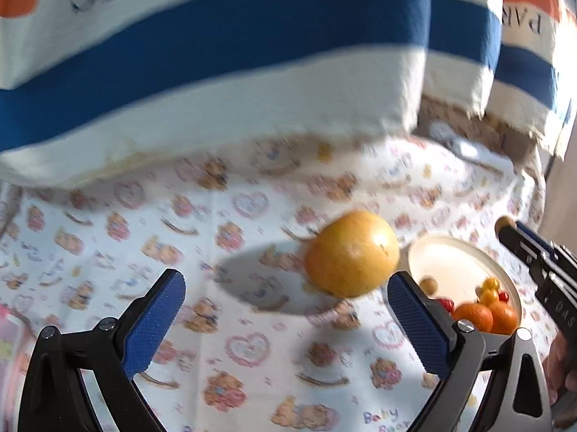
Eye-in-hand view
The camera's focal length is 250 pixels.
The estimated width of the grapefruit is 9.1 cm.
